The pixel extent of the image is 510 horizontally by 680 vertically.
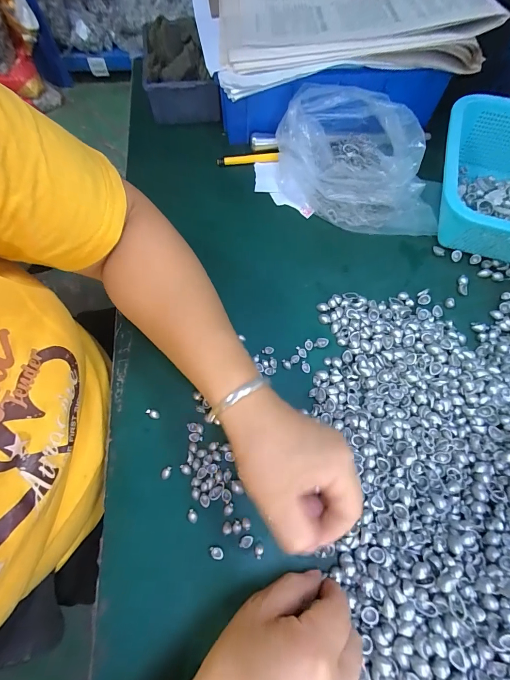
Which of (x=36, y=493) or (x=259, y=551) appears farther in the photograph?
(x=259, y=551)

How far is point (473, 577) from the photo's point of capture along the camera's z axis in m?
0.230

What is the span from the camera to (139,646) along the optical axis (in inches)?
8.69

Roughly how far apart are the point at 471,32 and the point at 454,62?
3.1cm

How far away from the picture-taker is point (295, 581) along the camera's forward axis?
0.741ft

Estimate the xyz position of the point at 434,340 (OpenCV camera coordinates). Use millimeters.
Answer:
(168, 0, 303)

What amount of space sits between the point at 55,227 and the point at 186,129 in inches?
12.74

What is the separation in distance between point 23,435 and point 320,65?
443mm

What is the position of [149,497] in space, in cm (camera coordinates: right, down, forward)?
(-8.7, 12.9, 26.5)

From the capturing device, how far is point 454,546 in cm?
24.2

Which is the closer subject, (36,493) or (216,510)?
(36,493)

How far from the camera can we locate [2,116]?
175 mm

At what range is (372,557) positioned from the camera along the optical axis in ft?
0.801

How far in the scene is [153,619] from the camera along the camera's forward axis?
228 millimetres

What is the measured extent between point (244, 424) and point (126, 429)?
137mm

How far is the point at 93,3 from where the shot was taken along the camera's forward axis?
187.5 cm

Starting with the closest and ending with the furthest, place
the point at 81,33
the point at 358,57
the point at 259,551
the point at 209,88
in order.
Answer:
the point at 259,551
the point at 358,57
the point at 209,88
the point at 81,33

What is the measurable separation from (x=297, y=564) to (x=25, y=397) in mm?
231

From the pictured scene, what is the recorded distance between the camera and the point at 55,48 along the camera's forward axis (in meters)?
1.734

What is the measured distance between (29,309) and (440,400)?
0.329 meters

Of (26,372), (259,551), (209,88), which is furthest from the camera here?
(209,88)

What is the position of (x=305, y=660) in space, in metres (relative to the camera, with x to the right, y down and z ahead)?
(0.026, 0.167, 0.169)

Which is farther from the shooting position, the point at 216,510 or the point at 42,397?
the point at 216,510
